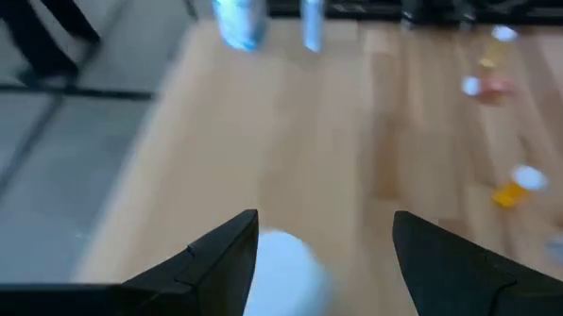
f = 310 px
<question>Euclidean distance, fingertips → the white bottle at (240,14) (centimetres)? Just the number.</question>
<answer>26.4</answer>
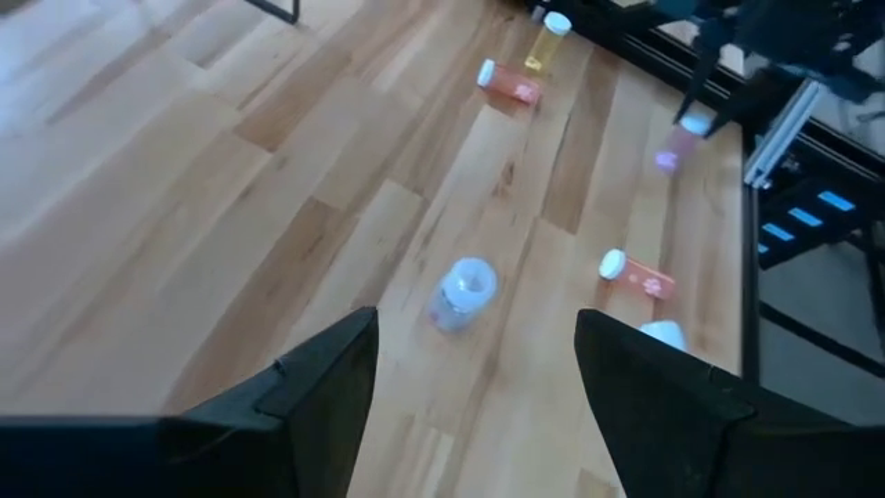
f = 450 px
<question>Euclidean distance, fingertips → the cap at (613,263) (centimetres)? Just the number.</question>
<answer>31.9</answer>
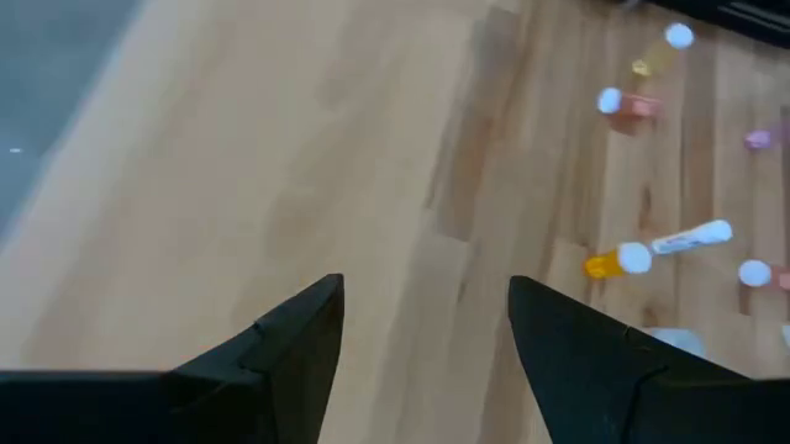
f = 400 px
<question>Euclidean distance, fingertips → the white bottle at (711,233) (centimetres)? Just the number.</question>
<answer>36.1</answer>
